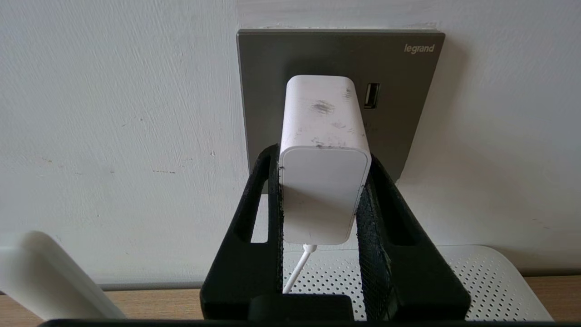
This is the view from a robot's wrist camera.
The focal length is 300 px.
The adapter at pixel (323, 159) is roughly 1 in across.
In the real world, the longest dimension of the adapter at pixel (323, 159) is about 3 in.
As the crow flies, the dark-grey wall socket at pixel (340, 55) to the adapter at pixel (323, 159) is 2 in.
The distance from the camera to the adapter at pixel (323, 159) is 4 in.
